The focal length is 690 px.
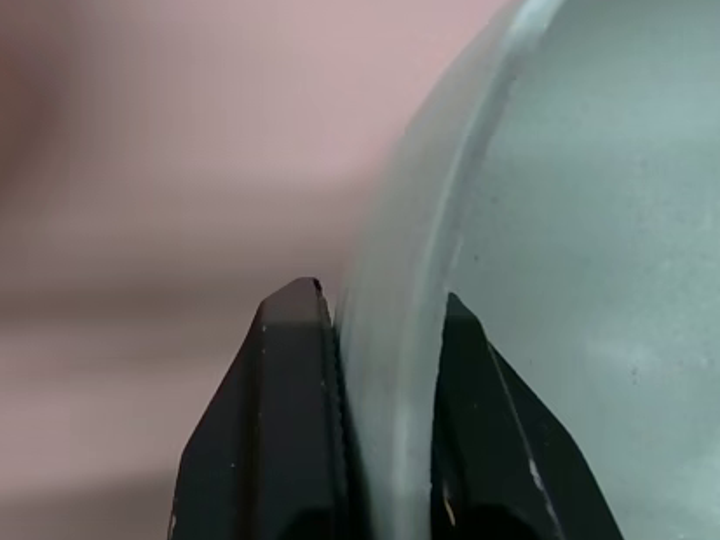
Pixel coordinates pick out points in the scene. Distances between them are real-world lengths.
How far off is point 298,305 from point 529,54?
3.6 cm

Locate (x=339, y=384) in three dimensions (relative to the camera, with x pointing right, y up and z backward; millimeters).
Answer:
(-2, -12, -74)

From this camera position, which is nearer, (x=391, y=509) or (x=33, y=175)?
(x=391, y=509)

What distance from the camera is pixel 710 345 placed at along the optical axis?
0.485ft

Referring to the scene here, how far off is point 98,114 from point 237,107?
0.03 m

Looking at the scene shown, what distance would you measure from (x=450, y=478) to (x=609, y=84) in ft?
0.28

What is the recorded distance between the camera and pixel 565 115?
124mm

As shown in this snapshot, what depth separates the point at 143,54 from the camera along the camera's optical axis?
0.461 feet

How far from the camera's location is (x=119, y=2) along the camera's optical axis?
140mm

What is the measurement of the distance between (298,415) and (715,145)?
0.362 ft

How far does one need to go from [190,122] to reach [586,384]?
9.4cm

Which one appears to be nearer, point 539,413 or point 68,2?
point 539,413

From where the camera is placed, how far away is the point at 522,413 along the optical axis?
0.235ft

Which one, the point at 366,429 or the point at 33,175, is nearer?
the point at 366,429

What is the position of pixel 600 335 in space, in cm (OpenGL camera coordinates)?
(4.5, -1.2, -13.6)

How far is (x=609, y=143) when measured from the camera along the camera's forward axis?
12.9 centimetres

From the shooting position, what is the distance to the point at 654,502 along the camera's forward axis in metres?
0.14

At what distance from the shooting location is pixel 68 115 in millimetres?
131

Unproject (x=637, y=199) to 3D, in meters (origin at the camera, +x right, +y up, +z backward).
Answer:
(0.051, 0.013, -0.133)

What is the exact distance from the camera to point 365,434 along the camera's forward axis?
0.225 ft
